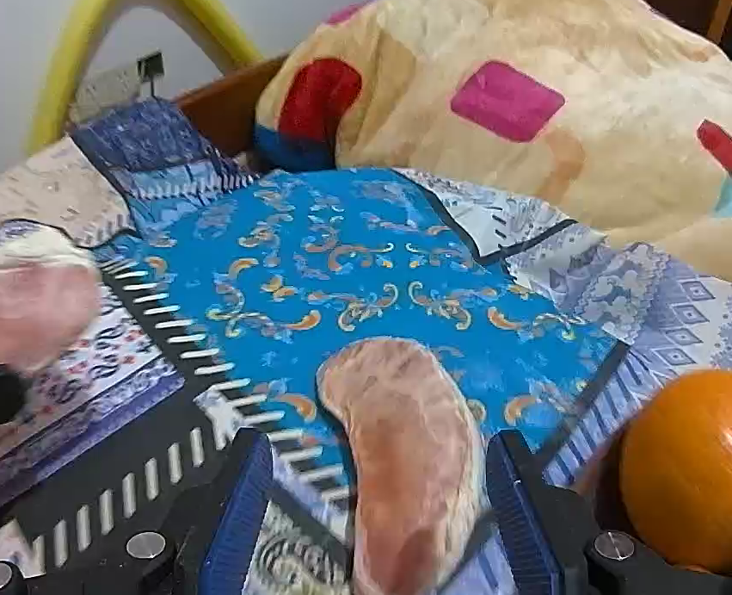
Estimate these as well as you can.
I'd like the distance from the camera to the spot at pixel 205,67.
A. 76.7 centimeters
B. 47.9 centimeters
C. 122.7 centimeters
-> C.
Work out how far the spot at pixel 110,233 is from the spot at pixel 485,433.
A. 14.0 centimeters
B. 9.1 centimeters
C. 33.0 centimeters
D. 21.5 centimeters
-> C.
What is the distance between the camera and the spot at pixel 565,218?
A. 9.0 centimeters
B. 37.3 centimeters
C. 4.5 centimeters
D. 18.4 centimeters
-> B.
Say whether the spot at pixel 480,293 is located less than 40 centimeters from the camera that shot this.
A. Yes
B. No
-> A.
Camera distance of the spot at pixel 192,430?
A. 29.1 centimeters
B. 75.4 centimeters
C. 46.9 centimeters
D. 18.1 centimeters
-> D.
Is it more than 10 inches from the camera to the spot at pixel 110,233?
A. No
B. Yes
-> B.
